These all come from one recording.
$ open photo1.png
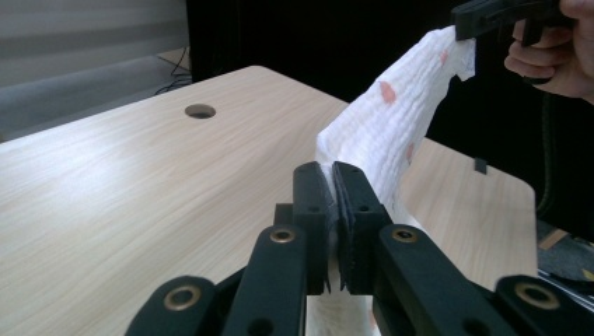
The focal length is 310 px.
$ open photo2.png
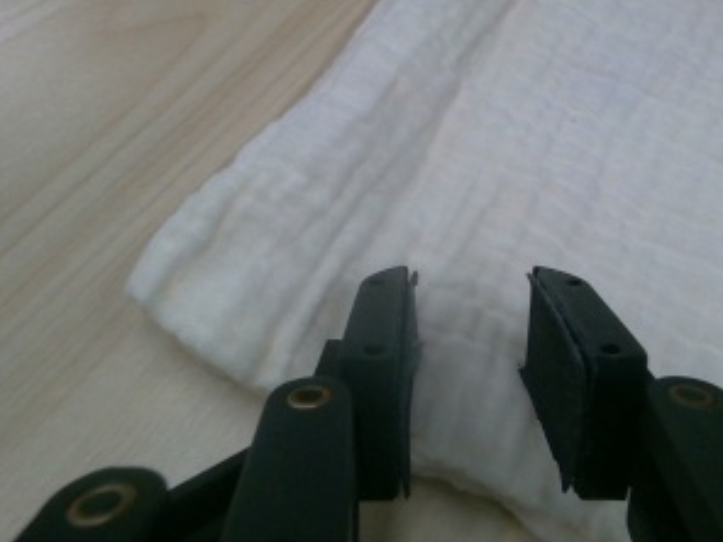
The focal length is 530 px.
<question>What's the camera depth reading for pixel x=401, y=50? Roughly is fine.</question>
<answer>152 mm</answer>
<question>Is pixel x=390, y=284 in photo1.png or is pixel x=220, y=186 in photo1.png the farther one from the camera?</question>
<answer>pixel x=220, y=186 in photo1.png</answer>
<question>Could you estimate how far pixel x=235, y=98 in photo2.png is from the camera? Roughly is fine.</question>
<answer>139 mm</answer>
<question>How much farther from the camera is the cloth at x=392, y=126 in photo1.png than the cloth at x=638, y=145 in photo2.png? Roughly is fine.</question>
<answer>28 mm</answer>
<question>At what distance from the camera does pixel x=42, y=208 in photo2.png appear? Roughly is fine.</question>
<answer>121 mm</answer>
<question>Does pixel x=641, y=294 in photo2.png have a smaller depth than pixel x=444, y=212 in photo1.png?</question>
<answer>yes</answer>
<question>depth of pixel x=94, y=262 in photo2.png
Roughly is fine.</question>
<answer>117 mm</answer>
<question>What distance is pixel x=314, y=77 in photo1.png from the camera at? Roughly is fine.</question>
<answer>1257 mm</answer>
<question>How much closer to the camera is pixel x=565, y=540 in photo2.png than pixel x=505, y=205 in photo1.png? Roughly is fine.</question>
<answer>354 mm</answer>
